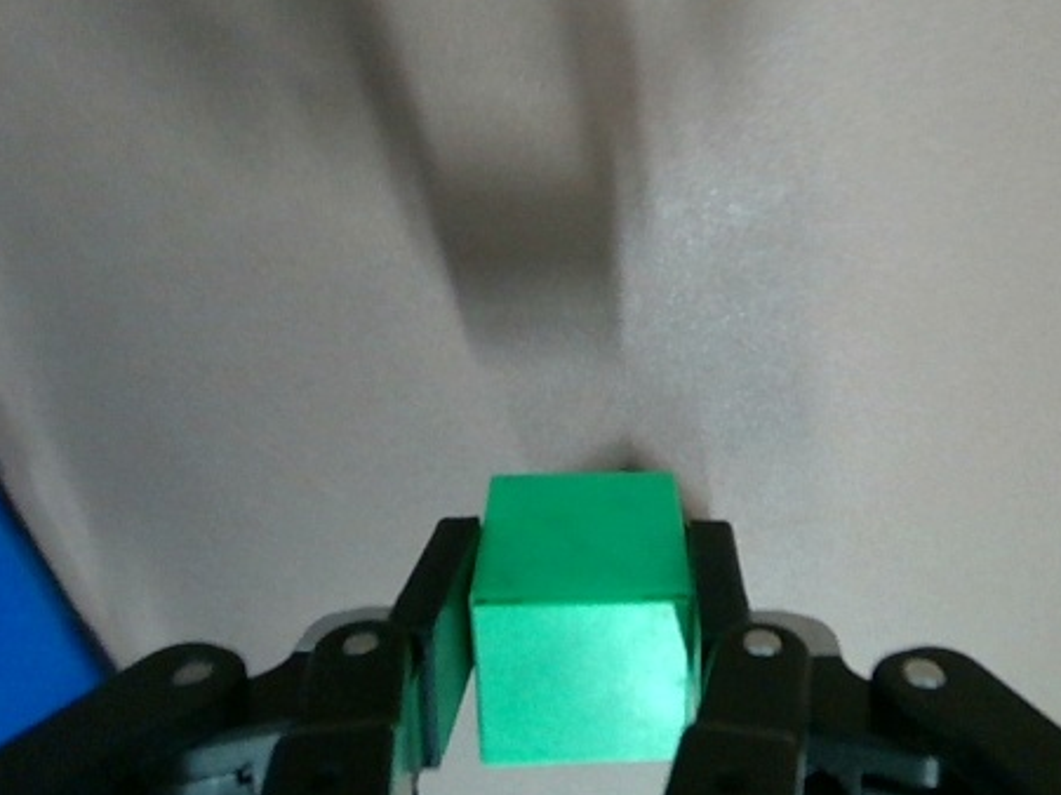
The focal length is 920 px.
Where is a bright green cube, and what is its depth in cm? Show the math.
Position in the image: (584, 610)
Edge pixels: (581, 476), (587, 761)
Size in pixels = sqrt((587 - 581)^2 + (761 - 476)^2) = 285 px
Real size ≈ 4.4 cm
Distance from the camera = focal length * real size / size in pixels = 920 * 4.4 / 285 = 14.2 cm
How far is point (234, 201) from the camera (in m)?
0.186
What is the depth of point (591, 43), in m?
0.169
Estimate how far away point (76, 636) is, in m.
0.241
